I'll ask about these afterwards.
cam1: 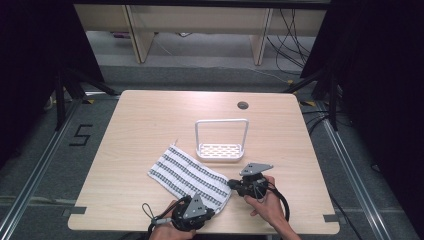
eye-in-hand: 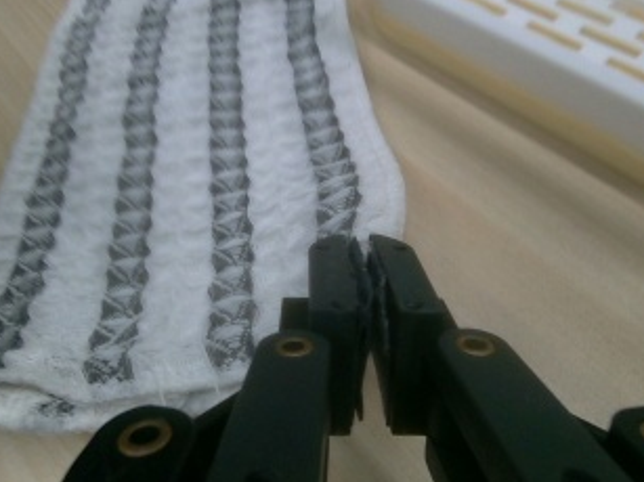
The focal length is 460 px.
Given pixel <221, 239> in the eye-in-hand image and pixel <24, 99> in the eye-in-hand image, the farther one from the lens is pixel <24, 99> in the eye-in-hand image.
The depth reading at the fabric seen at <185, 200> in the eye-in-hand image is 16 cm.
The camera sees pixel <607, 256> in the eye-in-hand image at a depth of 13 cm.
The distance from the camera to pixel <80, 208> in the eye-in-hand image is 16 cm.
